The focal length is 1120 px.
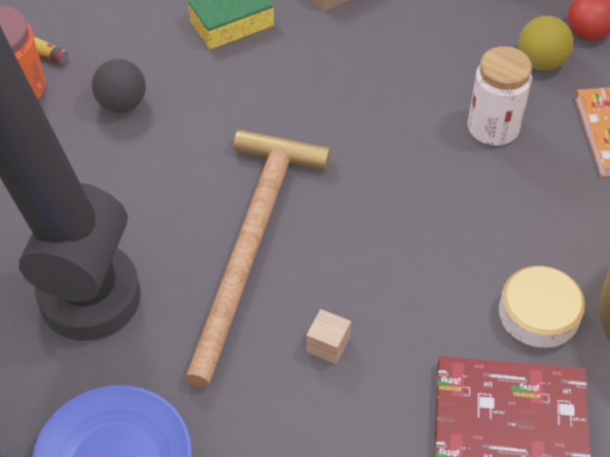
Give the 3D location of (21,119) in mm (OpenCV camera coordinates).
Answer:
(-240, -92, 946)

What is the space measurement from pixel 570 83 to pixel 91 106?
0.591m

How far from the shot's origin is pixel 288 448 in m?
1.097

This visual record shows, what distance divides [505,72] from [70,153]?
1.683ft

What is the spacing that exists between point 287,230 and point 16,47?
378mm

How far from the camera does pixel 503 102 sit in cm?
125.8

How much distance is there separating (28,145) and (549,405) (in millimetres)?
557

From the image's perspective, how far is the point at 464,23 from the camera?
56.98 inches

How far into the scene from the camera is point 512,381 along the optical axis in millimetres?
1118

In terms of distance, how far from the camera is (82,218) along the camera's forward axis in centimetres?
106.0

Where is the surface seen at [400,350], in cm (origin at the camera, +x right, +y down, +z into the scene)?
(9.9, 12.7, 116.1)

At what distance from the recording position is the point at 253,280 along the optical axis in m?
1.213

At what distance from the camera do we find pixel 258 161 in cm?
131.1

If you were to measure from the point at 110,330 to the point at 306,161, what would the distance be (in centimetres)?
30.1

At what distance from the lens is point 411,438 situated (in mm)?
1103

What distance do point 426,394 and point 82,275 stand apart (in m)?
0.363

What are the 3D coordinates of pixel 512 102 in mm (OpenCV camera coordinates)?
(235, -142, 1260)

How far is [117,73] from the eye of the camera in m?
1.308
